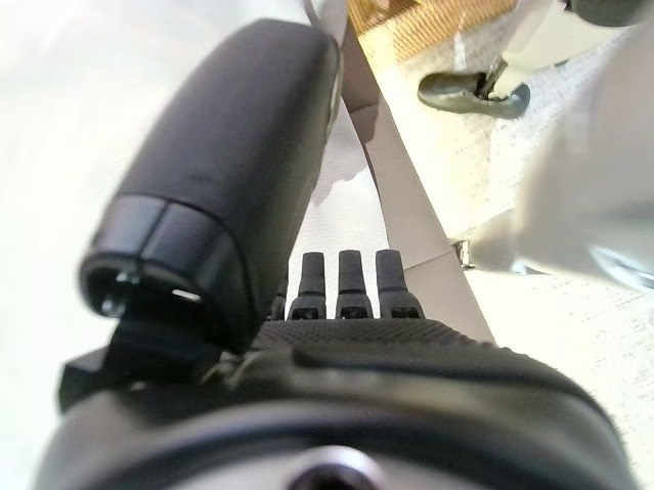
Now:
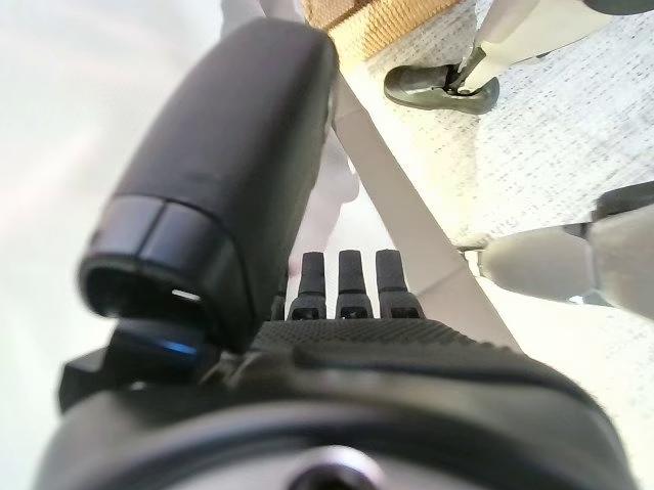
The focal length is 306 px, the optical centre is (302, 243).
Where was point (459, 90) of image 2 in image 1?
[489, 96]
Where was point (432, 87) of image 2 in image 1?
[463, 92]
